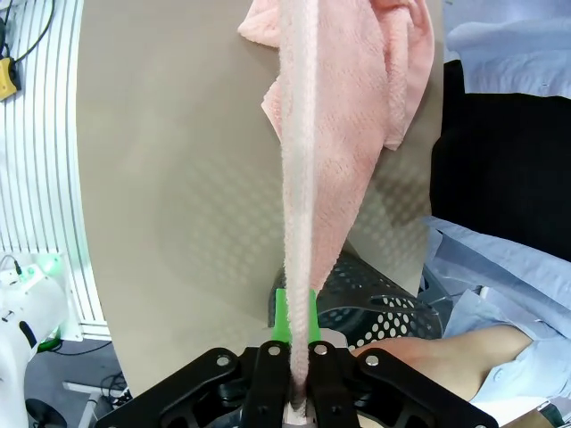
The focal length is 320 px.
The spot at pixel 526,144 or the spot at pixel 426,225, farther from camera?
the spot at pixel 426,225

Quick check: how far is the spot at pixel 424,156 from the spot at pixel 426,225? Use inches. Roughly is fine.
5 in

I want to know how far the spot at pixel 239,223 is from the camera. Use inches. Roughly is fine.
19 in

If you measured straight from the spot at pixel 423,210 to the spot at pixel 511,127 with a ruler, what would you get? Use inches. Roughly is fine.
9 in

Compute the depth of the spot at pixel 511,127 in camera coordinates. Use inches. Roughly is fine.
14 in

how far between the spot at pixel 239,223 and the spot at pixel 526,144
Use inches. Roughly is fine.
17 in

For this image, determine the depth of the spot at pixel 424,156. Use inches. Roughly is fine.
20 in

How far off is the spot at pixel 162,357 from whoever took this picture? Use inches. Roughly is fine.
21 in

